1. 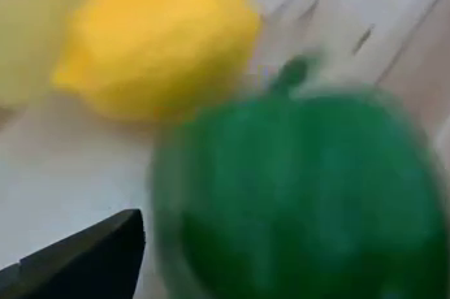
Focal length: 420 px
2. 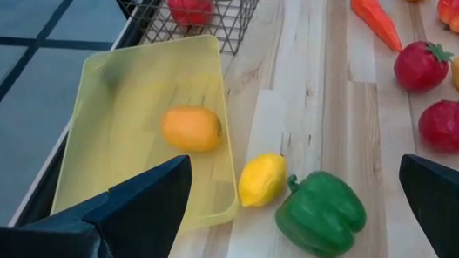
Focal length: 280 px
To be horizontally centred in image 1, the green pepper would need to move left.
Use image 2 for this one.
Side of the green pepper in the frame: right.
